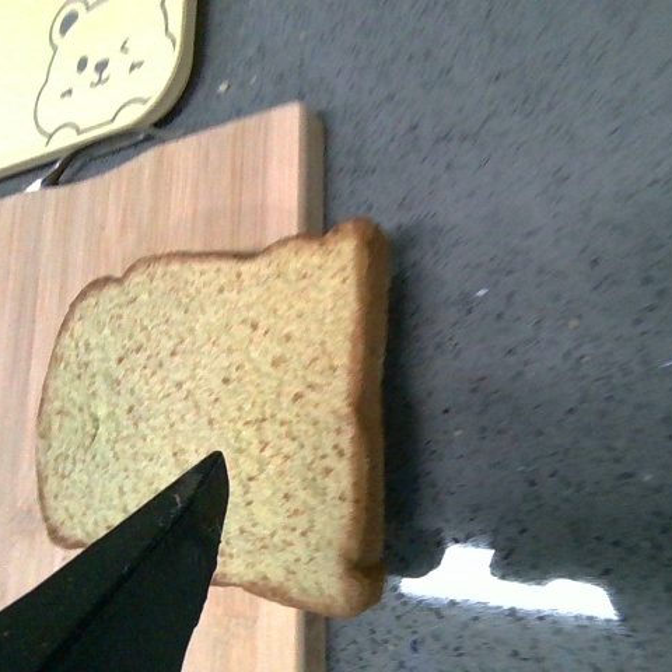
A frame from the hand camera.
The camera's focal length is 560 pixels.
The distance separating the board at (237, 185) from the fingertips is 0.161 metres.
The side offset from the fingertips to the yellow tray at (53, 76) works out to 0.202 metres to the left.
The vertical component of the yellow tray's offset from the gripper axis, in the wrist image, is 0.044 metres up.
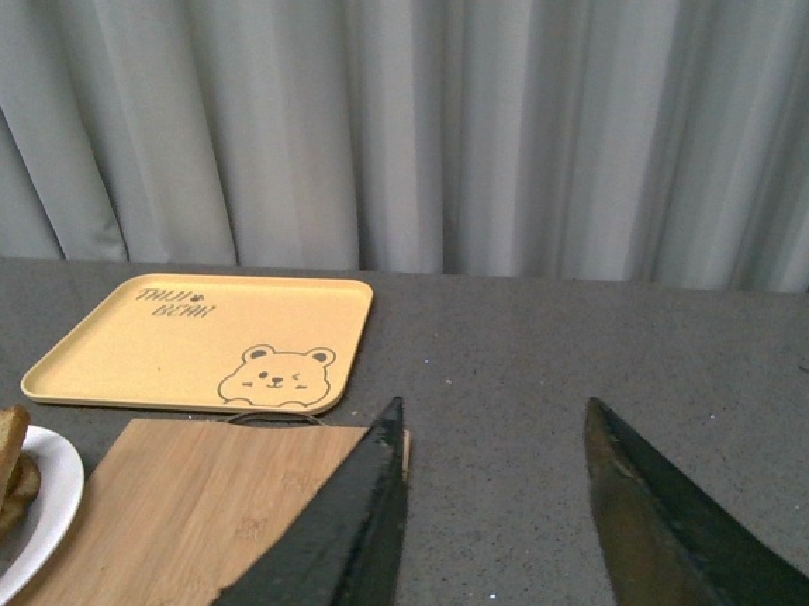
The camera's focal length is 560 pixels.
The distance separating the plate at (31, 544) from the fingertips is 0.421 metres.
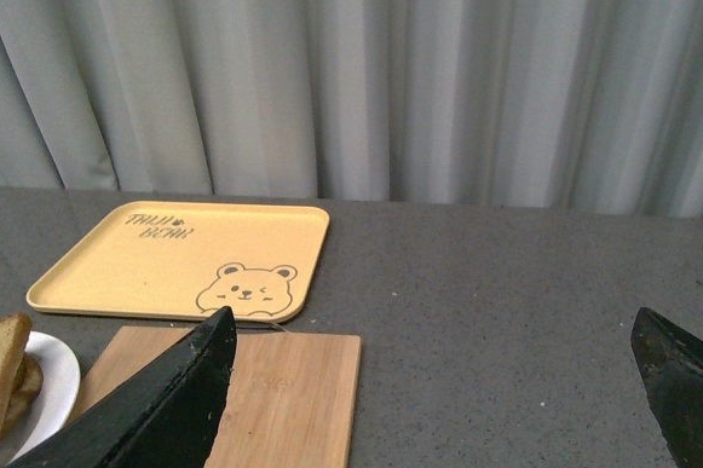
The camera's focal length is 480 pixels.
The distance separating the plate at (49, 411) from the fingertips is 0.432 metres.
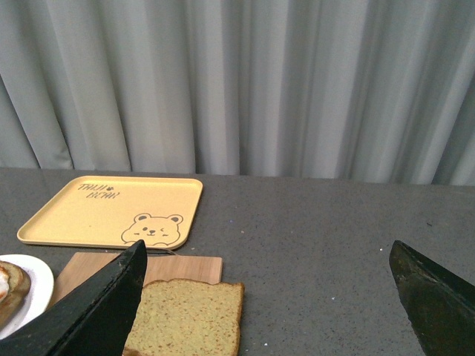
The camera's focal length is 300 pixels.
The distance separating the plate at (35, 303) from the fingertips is 0.429 metres.
